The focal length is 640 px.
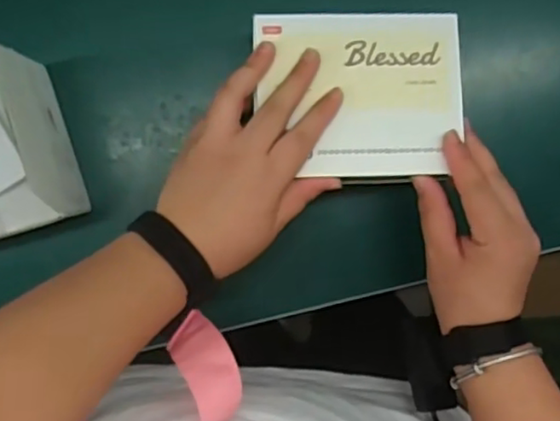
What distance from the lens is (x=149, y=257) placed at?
41.7 cm

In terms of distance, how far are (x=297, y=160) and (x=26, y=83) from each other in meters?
0.189

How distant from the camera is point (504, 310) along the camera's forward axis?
424 mm

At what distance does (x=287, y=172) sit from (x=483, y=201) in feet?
0.430

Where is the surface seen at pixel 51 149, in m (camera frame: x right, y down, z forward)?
(-0.155, -0.042, 0.452)

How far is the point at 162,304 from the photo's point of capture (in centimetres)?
41.0

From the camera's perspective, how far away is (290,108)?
430 millimetres

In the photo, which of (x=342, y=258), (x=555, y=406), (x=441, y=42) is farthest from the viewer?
(x=342, y=258)

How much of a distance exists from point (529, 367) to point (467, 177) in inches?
5.29

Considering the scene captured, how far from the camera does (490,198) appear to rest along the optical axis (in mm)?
420

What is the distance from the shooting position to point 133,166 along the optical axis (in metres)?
0.521

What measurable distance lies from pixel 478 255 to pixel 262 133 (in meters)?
0.164

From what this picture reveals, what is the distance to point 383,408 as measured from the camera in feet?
1.554

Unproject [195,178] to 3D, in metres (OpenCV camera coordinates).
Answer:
(-0.054, -0.021, 0.426)

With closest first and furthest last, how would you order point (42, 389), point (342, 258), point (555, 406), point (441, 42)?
point (42, 389) < point (555, 406) < point (441, 42) < point (342, 258)

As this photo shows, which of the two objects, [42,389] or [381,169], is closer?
[42,389]

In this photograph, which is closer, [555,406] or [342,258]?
[555,406]

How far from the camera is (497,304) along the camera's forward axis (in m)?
0.422

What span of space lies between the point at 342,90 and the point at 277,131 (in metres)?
0.055

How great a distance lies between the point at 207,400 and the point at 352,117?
0.690 ft

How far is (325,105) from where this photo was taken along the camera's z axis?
0.432m

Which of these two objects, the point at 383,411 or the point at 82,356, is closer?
the point at 82,356

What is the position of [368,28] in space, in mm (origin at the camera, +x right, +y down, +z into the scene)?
(62, -126, 448)
